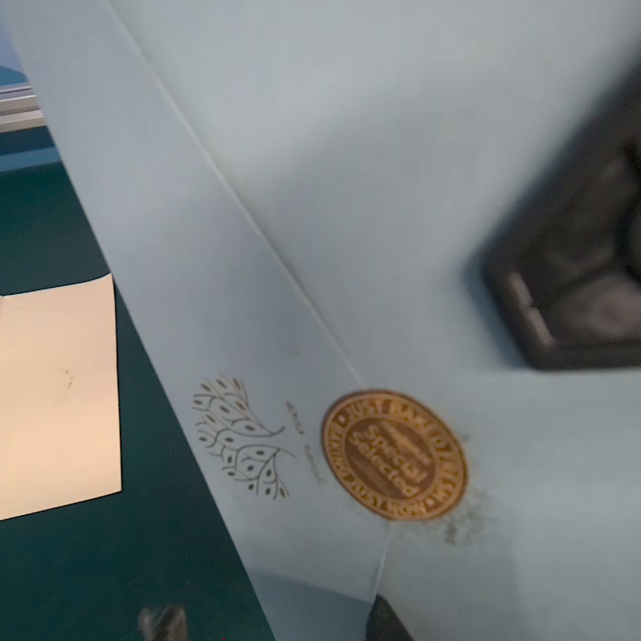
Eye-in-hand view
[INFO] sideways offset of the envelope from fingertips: left: 22.9 cm
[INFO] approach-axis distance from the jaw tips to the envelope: 24.9 cm
